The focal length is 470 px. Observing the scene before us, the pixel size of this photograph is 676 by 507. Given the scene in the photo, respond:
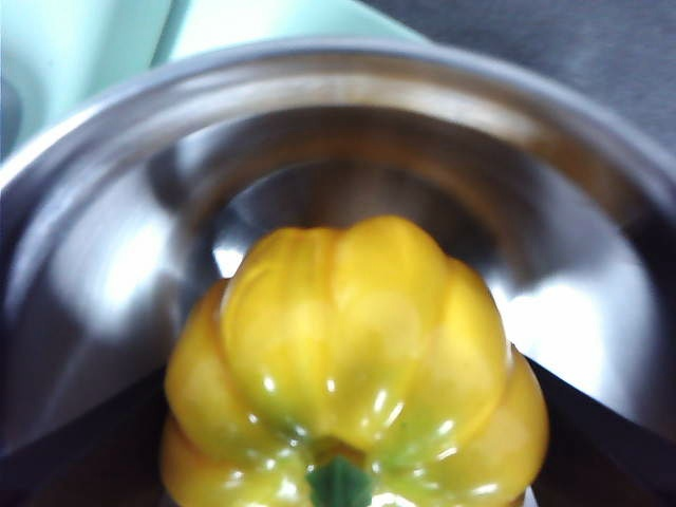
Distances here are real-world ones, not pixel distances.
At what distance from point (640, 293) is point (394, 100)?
82 mm

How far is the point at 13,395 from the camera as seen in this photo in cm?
12.5

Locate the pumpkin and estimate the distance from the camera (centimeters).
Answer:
(354, 364), 7.9 centimeters

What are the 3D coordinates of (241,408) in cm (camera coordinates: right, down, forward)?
(-1.8, 2.7, 8.3)

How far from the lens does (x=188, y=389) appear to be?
86 mm

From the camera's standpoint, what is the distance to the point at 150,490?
0.322 ft

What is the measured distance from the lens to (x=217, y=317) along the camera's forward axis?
0.301 feet

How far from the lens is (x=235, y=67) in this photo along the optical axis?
0.12 metres

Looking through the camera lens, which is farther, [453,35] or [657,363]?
[453,35]

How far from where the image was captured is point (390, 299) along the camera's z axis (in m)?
0.08

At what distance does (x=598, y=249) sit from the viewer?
0.13m

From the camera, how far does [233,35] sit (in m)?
0.14

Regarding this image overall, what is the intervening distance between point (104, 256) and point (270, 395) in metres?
0.09

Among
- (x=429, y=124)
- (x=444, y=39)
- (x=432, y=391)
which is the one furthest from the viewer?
(x=444, y=39)

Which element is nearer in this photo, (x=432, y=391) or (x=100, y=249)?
(x=432, y=391)

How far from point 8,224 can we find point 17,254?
10mm

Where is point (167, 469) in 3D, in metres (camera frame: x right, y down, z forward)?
(-0.033, 0.040, 0.089)

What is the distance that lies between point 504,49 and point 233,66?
12.2cm
